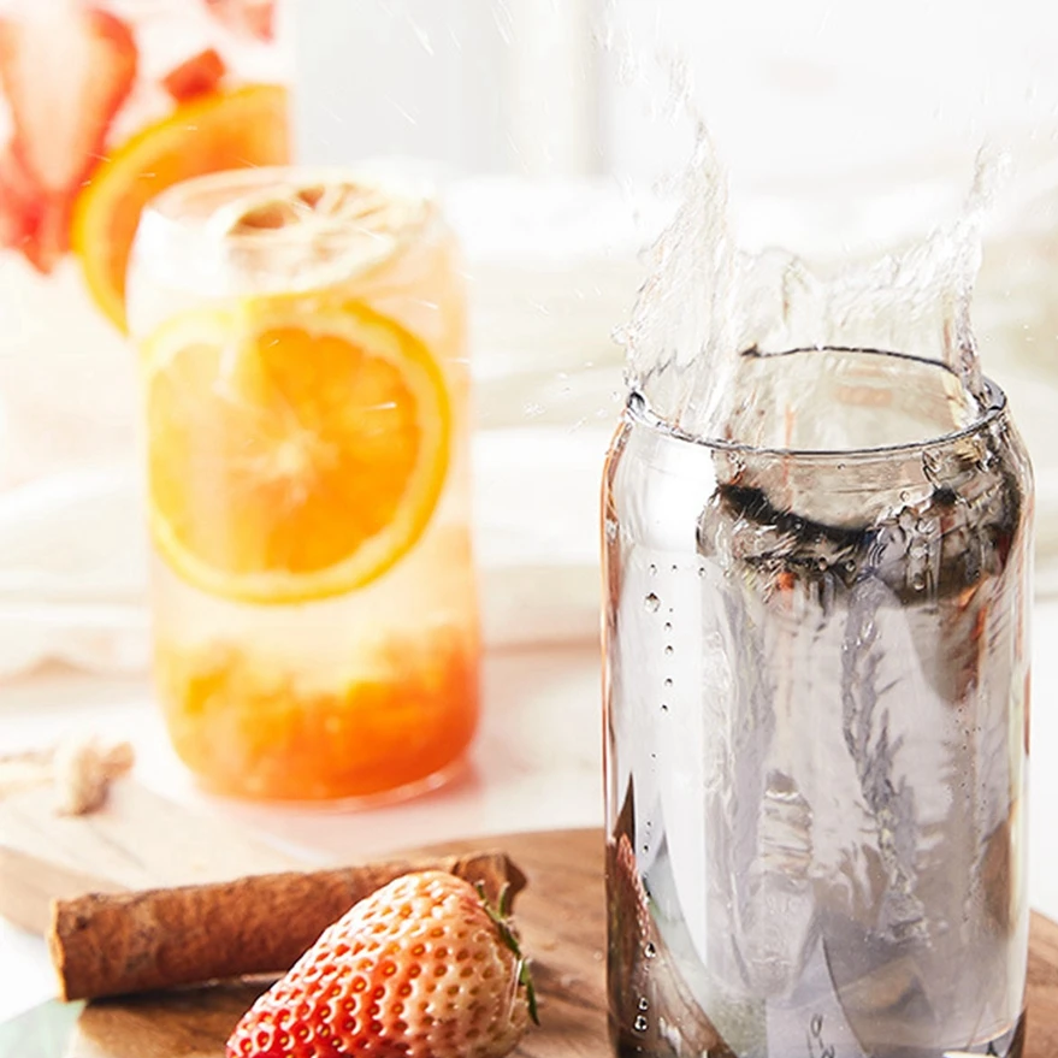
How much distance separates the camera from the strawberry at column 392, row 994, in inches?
22.6 in
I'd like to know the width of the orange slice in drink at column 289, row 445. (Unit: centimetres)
6.6 cm
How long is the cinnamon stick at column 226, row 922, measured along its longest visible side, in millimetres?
81 mm
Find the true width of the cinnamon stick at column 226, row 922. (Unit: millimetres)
16 mm
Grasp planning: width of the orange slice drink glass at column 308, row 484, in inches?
2.5 in
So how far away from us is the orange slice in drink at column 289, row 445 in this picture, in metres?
0.711 m
